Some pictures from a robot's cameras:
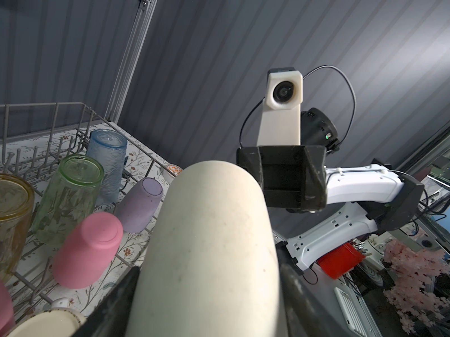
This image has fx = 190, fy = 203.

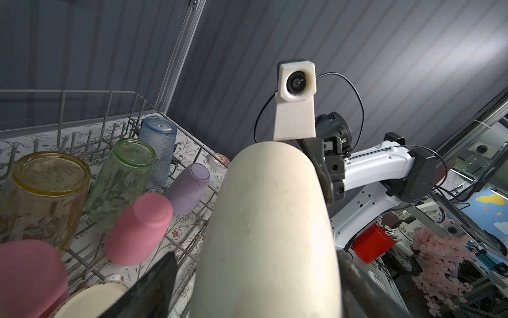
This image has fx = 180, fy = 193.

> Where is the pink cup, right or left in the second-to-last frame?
Left.
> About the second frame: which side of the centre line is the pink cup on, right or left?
Left.
